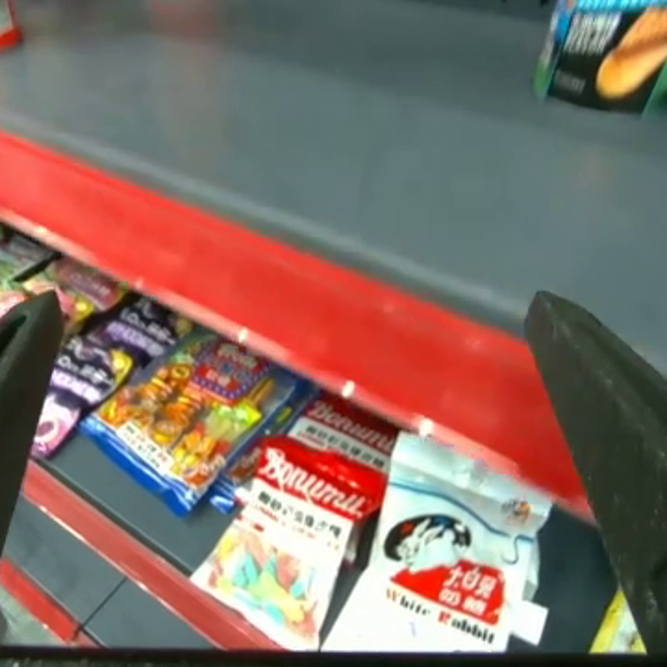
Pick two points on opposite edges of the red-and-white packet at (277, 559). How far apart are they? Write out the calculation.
Physical span ≈ 16.6 cm
Edge pixels: (250, 622), (324, 452)
Apparent span = sqrt((324 - 250)^2 + (622 - 452)^2) = 185 px
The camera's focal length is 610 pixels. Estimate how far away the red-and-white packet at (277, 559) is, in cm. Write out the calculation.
Distance = focal length * physical span / apparent span = 610 * 16.6 / 185 = 54.7 cm
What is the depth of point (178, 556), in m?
0.577
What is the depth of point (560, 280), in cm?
20.0
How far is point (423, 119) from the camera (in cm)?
29.0
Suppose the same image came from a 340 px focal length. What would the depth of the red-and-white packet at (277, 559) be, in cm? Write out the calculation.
Distance = focal length * physical span / apparent span = 340 * 16.6 / 185 = 30.5 cm
